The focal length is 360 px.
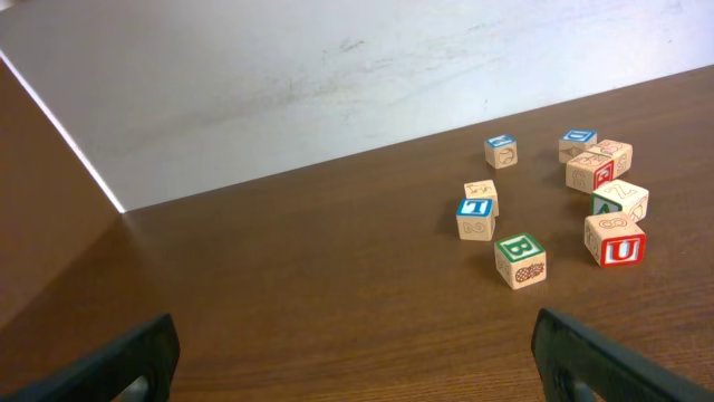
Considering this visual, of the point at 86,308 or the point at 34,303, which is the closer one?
the point at 86,308

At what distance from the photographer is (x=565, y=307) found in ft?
0.902

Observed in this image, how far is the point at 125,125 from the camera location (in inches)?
24.47

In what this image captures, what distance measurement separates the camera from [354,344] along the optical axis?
0.986 feet

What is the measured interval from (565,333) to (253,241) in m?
0.444

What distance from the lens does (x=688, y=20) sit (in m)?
0.511

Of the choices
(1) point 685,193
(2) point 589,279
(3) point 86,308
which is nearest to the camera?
(2) point 589,279

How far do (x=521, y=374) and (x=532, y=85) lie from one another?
1.546ft

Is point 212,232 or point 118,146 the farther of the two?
point 118,146

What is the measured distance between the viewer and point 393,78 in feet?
1.864

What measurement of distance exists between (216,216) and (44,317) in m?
0.251

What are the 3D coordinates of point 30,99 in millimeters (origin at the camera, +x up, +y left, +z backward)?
(170, 547, -598)

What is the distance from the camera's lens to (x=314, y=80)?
57.4 cm

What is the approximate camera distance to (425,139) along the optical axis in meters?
0.607

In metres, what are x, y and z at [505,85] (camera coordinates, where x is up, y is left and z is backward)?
(0.183, -0.232, -0.568)

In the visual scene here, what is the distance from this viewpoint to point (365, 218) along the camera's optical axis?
0.455 m

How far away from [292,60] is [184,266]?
0.339 metres

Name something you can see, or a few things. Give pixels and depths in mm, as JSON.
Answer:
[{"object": "pale wall", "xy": [280, 78], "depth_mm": 574}]
